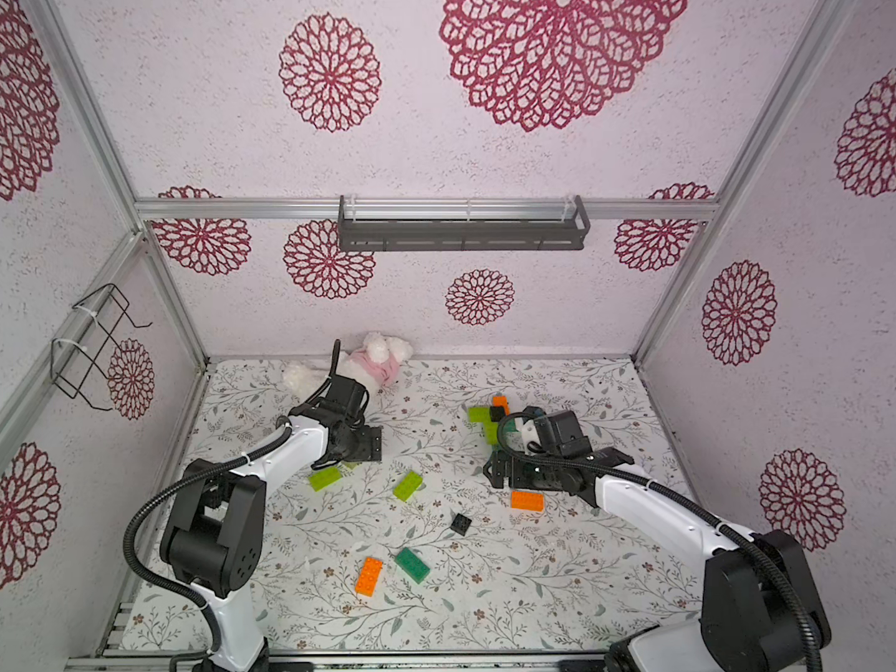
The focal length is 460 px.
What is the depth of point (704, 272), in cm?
103.1
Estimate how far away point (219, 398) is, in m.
1.16
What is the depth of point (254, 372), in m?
1.21
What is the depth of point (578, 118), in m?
0.83
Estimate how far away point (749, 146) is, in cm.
85.0
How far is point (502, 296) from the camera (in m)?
1.14
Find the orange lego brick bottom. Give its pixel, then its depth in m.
(366, 581), 0.856 m
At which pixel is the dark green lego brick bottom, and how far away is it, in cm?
(411, 563), 87.7 cm
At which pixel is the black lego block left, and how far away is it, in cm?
(461, 524), 92.2 cm
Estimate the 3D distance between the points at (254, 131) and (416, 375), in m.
0.63
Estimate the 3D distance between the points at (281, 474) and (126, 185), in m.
0.70
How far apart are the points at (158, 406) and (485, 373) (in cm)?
80.0
